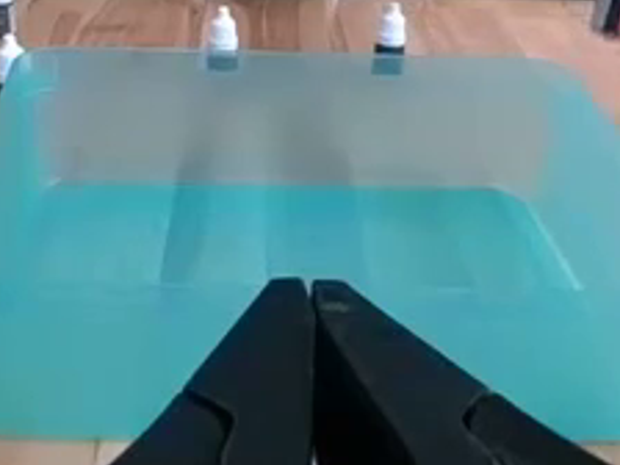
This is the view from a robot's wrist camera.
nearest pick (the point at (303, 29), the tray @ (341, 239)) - The tray @ (341, 239)
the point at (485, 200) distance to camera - 0.45m
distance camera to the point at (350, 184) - 0.45m
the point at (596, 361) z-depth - 0.29m
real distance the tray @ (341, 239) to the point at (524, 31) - 0.33m
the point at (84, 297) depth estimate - 0.26m
